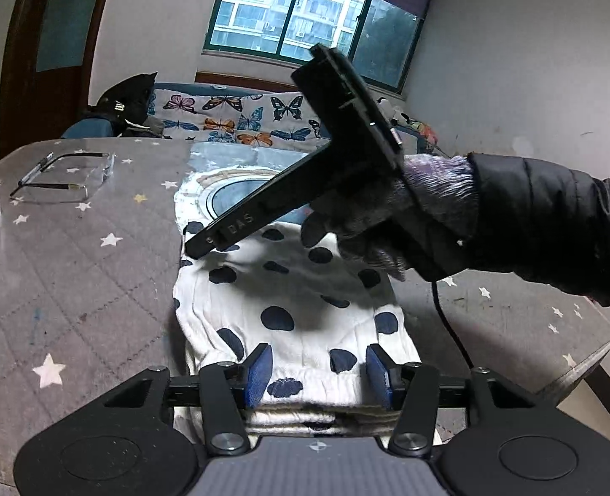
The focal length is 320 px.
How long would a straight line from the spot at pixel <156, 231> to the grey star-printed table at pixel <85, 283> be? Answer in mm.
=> ~103 millimeters
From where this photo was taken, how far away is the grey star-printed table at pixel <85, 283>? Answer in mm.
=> ~214 millimeters
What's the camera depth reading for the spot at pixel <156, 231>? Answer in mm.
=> ~303 millimeters
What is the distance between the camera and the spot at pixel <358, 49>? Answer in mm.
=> ~2652 millimeters
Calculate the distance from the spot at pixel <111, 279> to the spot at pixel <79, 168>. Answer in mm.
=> ~315 millimeters
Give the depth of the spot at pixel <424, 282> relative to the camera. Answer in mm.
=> ~338 millimeters
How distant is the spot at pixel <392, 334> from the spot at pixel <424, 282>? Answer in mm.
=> ~172 millimeters
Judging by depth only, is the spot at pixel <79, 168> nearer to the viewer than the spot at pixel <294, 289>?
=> No
